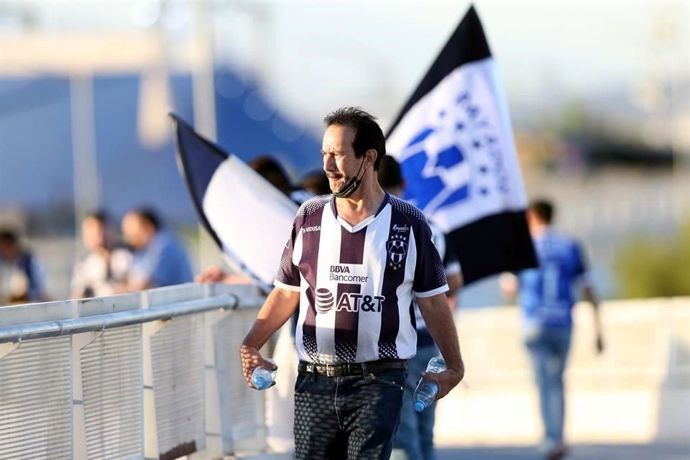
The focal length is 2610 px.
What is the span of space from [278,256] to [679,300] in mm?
22805

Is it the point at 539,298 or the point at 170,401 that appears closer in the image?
the point at 170,401

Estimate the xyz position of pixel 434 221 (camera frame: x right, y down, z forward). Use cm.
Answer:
(58, -6, 1697)

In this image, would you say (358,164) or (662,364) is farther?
(662,364)

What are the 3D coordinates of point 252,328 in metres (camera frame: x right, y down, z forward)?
(-0.36, 0.38, 10.08)

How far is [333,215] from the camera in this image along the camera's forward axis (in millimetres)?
9781

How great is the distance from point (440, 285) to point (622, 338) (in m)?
19.9

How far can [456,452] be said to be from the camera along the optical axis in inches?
938

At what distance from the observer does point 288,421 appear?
1524cm

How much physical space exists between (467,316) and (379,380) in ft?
73.7

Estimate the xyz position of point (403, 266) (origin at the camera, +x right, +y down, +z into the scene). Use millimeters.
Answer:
(217, 134, 9687)

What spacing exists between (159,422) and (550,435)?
31.3 feet

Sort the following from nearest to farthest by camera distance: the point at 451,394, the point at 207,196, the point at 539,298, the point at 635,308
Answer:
the point at 207,196 → the point at 539,298 → the point at 451,394 → the point at 635,308

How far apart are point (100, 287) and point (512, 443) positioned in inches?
177

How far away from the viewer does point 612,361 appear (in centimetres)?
3075

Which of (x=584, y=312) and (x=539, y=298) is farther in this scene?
(x=584, y=312)

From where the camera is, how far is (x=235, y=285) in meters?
15.1

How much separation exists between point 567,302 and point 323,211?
40.4 feet

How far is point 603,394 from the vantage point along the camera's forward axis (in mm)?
26578

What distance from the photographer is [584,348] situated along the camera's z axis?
32.7 m

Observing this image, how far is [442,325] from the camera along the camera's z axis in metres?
9.94

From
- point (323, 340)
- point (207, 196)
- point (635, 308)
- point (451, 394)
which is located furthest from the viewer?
point (635, 308)

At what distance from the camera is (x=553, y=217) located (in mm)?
22516
